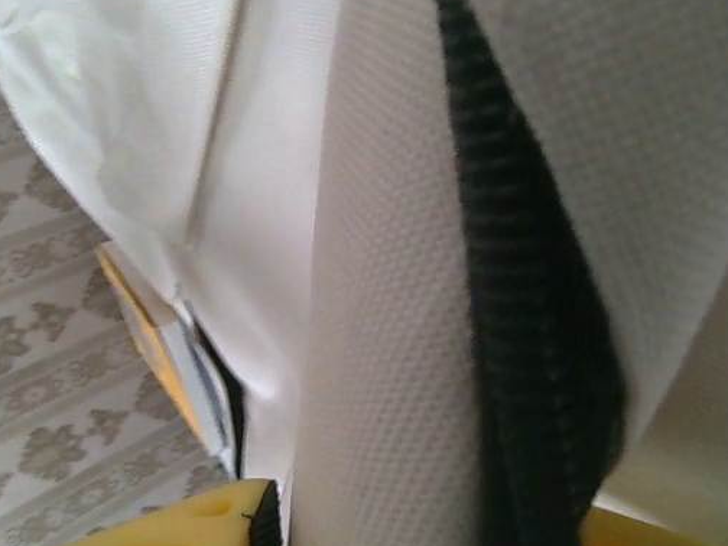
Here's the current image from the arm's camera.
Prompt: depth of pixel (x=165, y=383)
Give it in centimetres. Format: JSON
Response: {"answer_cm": 54.4}

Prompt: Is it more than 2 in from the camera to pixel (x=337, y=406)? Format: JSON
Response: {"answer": true}

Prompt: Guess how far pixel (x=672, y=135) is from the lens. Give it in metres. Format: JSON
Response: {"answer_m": 0.048}

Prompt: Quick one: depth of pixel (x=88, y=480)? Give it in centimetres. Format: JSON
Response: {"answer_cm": 65.5}

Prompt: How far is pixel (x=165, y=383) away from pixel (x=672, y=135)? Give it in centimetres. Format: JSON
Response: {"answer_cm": 55.6}

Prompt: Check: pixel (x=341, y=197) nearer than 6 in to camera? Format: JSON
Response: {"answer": true}

